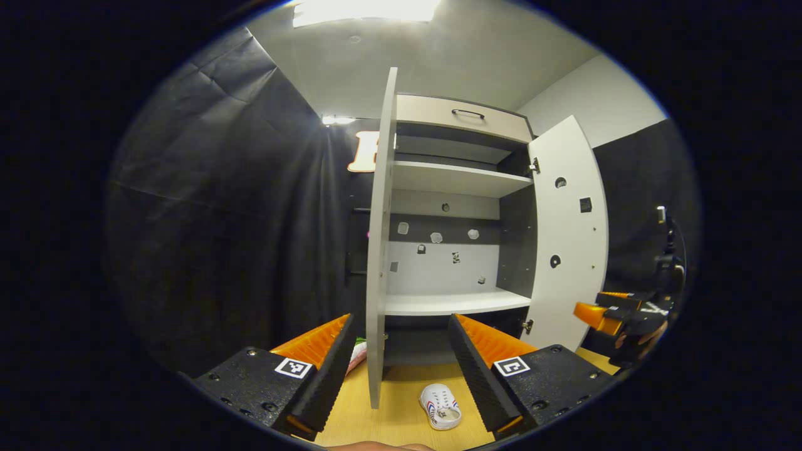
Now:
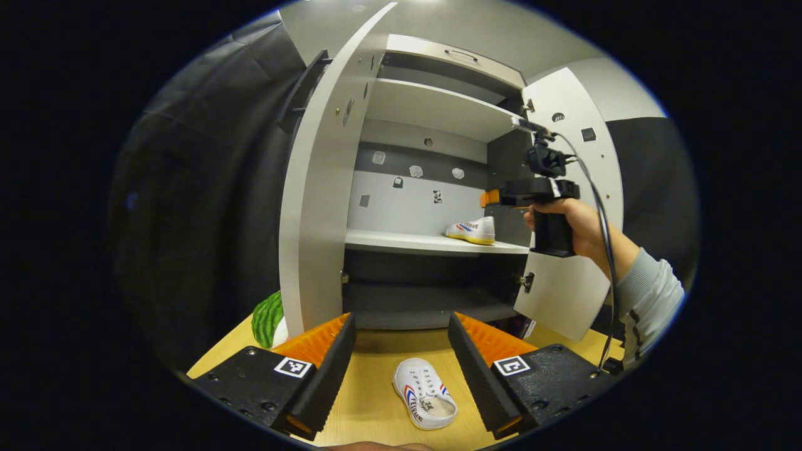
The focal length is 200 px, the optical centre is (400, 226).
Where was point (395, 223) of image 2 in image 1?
[421, 281]
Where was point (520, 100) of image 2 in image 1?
[526, 156]
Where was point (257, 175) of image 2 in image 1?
[295, 239]
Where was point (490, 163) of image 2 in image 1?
[503, 220]
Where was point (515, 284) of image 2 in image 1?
[519, 328]
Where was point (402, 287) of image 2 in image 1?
[429, 333]
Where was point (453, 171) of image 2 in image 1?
[469, 233]
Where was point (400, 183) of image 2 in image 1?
[423, 249]
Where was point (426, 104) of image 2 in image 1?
[441, 179]
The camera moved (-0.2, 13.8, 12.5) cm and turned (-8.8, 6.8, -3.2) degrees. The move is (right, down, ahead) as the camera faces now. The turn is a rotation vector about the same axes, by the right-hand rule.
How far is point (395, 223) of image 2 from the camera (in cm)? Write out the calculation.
Same point in image 1: (421, 281)
Lens distortion: too large to triangulate
Depth ≈ 65.9 cm
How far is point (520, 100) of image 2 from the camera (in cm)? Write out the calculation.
Same point in image 1: (526, 156)
Lens distortion: too large to triangulate
Depth ≈ 44.2 cm
